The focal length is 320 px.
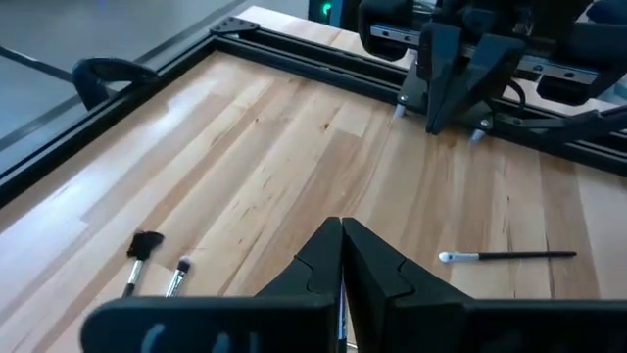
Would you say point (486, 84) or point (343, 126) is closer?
point (486, 84)

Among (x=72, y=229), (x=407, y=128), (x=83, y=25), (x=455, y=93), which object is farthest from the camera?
(x=83, y=25)

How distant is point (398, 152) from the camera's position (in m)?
0.365

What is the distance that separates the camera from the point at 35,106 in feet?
5.258

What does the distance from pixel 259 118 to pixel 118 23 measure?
2434 mm

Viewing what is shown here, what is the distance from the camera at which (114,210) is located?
0.289m

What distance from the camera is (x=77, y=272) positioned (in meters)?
0.251

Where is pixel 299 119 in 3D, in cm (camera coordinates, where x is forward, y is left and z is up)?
(38.9, 2.0, 7.4)

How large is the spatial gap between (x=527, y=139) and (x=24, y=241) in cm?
53.3

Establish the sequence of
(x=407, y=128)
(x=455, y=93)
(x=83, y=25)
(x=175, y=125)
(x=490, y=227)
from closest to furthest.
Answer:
(x=455, y=93), (x=490, y=227), (x=175, y=125), (x=407, y=128), (x=83, y=25)

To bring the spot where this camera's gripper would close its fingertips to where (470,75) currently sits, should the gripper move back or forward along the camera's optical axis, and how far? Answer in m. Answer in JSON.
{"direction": "forward", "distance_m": 0.110}

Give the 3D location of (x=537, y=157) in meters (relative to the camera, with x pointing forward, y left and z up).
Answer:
(0.377, -0.266, 0.026)

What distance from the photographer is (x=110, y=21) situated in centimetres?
218.8

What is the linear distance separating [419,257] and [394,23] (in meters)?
0.208

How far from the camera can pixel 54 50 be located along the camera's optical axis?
6.305 ft

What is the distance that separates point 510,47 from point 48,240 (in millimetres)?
391

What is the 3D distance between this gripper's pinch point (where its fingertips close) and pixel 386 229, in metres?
0.198

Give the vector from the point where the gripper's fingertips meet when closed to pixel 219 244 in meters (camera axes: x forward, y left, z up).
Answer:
(0.166, 0.094, -0.038)

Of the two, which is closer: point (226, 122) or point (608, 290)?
point (608, 290)

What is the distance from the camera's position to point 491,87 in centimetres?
22.7

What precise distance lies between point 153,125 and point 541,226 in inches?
16.89

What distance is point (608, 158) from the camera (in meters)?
0.362

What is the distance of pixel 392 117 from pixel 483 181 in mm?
133

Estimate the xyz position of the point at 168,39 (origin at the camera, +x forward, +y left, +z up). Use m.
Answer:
(2.087, 0.974, 0.925)

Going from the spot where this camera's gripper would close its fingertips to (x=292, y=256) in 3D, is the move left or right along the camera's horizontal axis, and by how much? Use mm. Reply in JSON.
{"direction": "left", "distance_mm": 30}

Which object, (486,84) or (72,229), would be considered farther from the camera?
(72,229)

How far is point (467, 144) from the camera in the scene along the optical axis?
0.382 m
